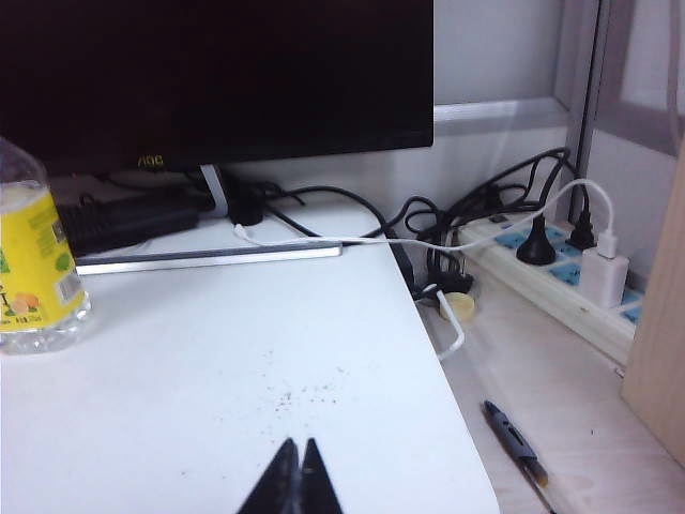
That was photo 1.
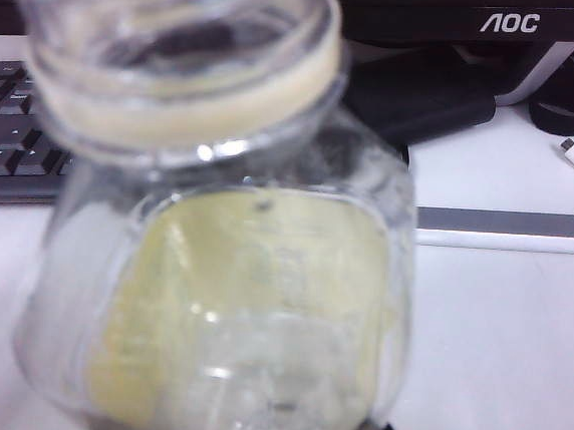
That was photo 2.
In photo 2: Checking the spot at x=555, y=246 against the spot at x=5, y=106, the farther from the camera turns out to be the spot at x=5, y=106.
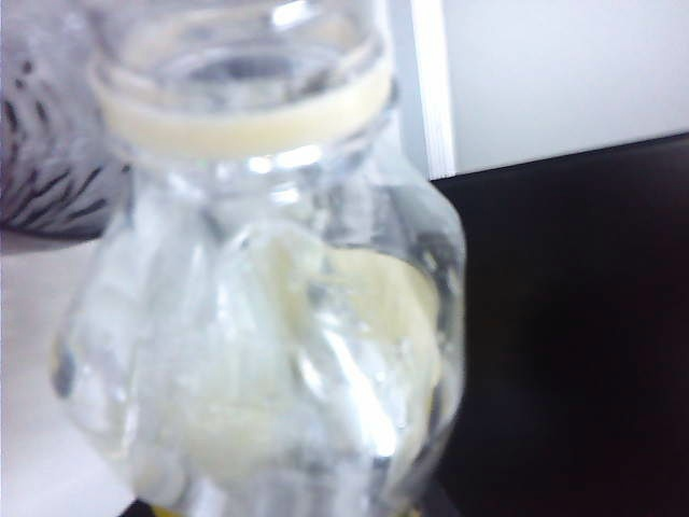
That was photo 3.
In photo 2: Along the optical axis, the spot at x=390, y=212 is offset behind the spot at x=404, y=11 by 0.039 metres.
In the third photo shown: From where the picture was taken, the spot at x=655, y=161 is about 0.209 metres away.
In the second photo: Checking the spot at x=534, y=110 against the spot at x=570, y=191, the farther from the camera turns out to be the spot at x=534, y=110.
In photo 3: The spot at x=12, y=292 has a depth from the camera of 0.163 metres.
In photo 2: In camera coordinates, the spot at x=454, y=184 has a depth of 0.245 metres.
